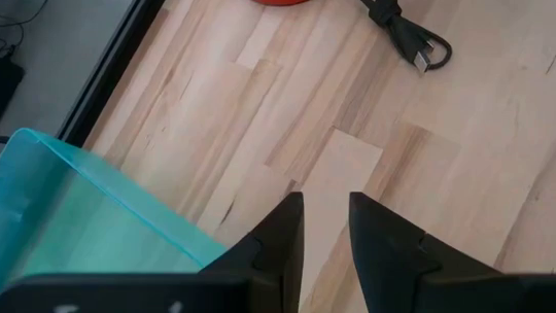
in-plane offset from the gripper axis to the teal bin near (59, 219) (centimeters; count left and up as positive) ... [26.2, -13.0]
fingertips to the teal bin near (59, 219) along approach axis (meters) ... 0.203
